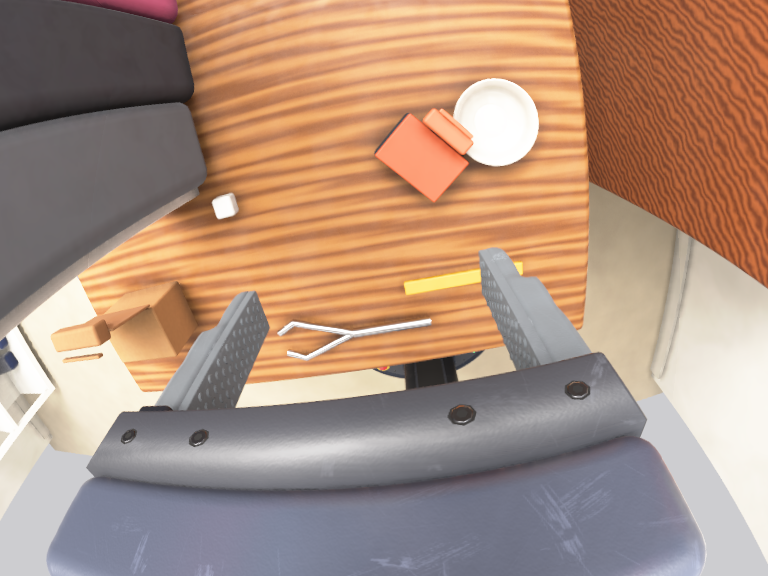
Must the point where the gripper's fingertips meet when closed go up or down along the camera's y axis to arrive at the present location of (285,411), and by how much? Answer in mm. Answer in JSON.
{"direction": "down", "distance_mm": 22}

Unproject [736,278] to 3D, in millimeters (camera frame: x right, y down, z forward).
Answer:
(1351, -36, 997)

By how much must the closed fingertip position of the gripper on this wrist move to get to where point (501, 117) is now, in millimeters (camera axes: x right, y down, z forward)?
(158, -220, 278)

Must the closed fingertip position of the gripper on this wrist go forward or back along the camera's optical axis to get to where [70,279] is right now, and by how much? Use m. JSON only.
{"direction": "forward", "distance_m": 0.087}

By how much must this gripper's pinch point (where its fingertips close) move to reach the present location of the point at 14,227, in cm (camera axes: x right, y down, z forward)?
(-23.2, -4.0, 0.2)

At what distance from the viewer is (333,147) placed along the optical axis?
46.2 centimetres

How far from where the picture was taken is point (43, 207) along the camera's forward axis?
0.184 m

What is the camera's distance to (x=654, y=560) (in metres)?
0.028

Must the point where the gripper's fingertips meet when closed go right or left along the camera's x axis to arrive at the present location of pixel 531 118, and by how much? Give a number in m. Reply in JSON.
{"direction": "right", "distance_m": 0.192}

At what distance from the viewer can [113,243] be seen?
0.304m

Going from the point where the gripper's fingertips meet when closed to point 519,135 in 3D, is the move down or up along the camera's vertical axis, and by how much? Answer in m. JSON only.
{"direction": "up", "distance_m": 0.198}

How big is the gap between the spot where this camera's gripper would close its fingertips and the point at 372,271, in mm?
390

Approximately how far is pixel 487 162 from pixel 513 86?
0.336 feet

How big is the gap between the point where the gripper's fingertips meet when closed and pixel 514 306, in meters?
0.067

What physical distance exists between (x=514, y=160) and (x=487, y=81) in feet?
0.342

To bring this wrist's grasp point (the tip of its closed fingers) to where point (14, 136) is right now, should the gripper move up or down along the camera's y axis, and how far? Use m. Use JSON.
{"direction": "up", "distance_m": 0.105}

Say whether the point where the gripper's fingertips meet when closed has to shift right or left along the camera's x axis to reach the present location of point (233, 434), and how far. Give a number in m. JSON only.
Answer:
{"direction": "left", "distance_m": 0.022}

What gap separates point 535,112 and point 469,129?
3.45 inches

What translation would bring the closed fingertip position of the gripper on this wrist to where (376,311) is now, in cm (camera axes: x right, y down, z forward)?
(-0.5, 3.5, 42.0)

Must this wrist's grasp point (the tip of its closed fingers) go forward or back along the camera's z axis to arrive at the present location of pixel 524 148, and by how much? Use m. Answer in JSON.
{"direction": "forward", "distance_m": 0.274}
